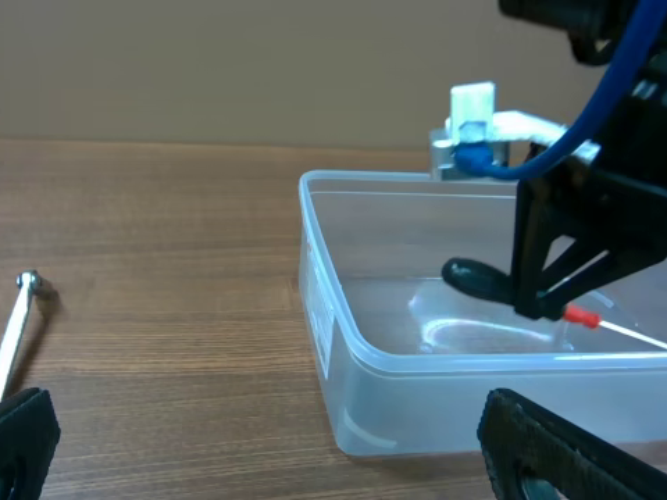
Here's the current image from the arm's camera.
Someone sees this photo directly on a screen. Which half, right or left, should they look at to find the screwdriver located at [581, 317]?

right

From the camera's view, is it false that the screwdriver located at [581, 317] is to the left of the gripper?

yes

